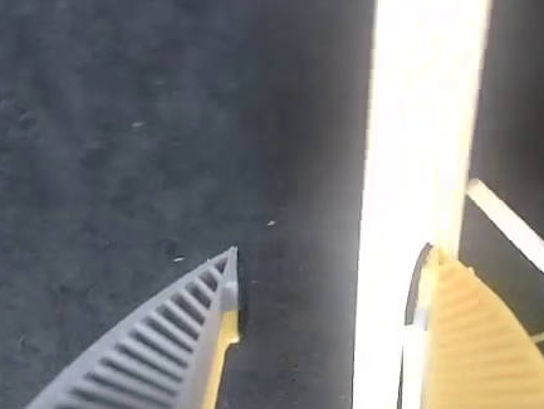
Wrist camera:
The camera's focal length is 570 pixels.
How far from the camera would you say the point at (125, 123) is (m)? 0.127
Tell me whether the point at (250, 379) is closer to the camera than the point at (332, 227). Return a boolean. False
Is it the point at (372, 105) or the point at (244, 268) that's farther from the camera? point at (244, 268)
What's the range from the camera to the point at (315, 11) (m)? 0.114
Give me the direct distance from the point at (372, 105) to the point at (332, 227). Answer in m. 0.033
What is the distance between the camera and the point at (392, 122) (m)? 0.123
